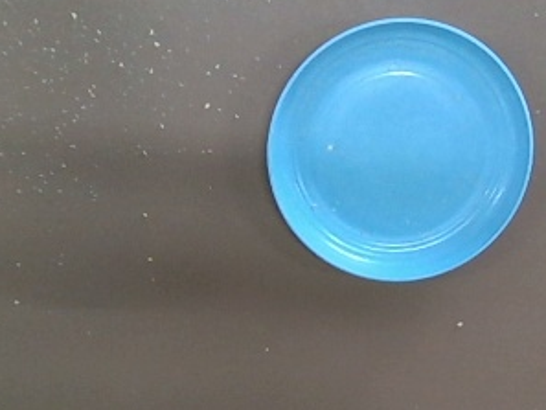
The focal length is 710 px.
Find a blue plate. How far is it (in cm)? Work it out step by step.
Pixel: (401, 136)
Opposite edges: (306, 244), (495, 55)
Apparent size = sqrt((495 - 306)**2 + (244 - 55)**2) = 267 px
Physical size ~ 19.7 cm
Depth = focal length * physical size / apparent size = 710 * 19.7 / 267 = 52.4 cm
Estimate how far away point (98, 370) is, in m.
0.573
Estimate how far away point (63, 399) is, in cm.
57.7
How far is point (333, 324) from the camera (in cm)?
58.4
